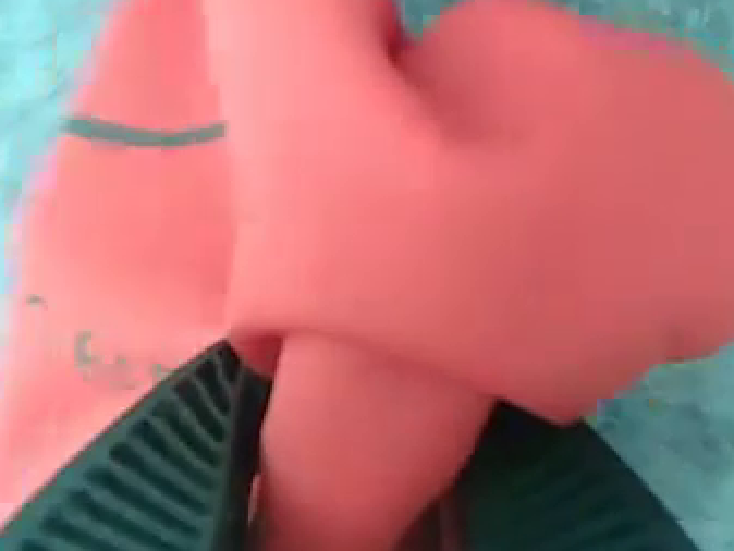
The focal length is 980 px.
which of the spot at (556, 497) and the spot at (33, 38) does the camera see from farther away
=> The spot at (33, 38).
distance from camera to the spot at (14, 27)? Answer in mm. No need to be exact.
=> 209 mm.
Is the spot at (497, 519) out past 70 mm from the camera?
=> Yes.
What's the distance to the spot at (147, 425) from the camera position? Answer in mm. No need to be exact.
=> 110 mm.
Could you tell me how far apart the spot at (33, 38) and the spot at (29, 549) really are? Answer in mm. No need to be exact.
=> 144 mm.
